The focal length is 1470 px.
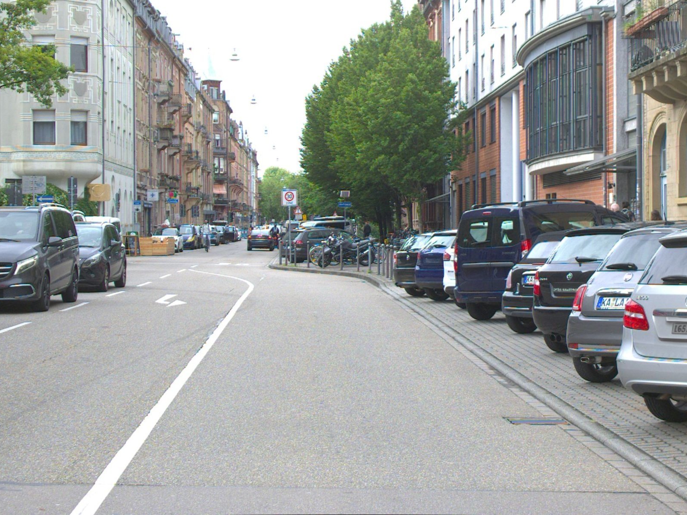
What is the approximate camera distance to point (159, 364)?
53.5 ft

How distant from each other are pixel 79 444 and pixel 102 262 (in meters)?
23.4

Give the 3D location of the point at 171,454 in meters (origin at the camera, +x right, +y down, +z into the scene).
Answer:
(-1.18, 1.34, 10.05)

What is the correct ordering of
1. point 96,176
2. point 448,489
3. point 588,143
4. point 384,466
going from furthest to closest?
point 96,176, point 588,143, point 384,466, point 448,489

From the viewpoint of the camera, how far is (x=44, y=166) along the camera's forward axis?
2866 inches

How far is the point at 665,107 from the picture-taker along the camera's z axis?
36991 millimetres

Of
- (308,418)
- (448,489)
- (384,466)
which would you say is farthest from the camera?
(308,418)

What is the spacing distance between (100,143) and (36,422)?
63.6 m

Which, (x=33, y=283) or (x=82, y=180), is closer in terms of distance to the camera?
(x=33, y=283)

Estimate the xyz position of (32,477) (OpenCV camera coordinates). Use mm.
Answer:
(-1881, 1321, 8897)

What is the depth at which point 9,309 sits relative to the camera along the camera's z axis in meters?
26.2

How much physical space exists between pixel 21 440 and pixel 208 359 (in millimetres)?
6317

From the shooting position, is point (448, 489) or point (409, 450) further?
point (409, 450)

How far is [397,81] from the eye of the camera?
66987 mm

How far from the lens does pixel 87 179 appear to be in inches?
2381

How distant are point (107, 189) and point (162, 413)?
63877 mm

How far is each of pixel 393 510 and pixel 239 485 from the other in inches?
45.2

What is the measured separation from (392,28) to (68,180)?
18.7 m

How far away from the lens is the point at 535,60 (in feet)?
174

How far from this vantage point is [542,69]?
167ft

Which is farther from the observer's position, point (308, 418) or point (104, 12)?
point (104, 12)

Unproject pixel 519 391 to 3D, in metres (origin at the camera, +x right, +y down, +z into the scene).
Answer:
(1.72, 1.30, 14.37)

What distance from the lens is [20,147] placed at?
7334cm
